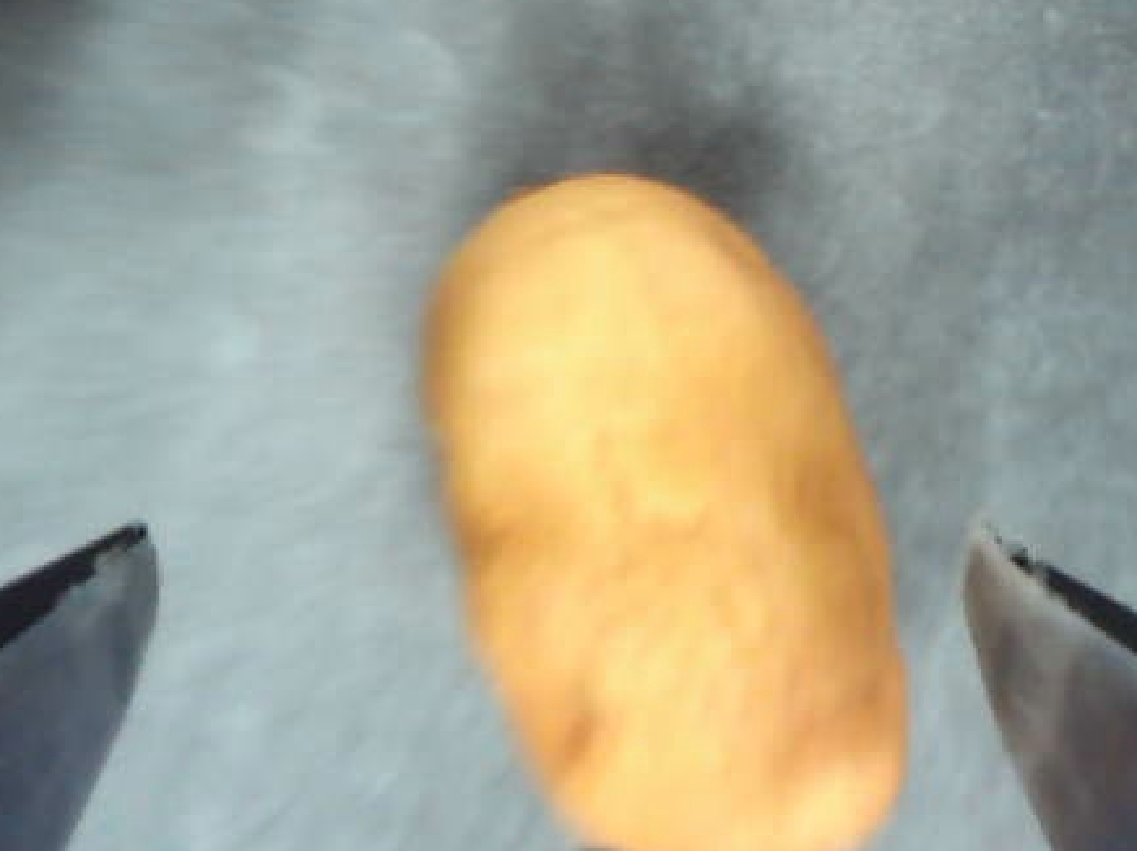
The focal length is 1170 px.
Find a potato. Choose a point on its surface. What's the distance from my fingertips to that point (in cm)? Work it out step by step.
Where the fingertips would meet: pixel (594, 613), depth ~ 12.3 cm
Potato: pixel (659, 519), depth ~ 13.6 cm
Ahead = object depth - fingertip depth = 13.6 - 12.3 = 1.3 cm
Right of the fingertips ~ 0.8 cm
Down from the fingertips ~ -0.8 cm
Straight-line distance = sqrt(ahead**2 + right**2 + down**2) = sqrt(1.3**2 + 0.8**2 + (-0.8)**2) = 1.7 cm
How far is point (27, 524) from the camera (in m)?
0.19
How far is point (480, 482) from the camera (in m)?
0.14
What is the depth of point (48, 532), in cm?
19.1
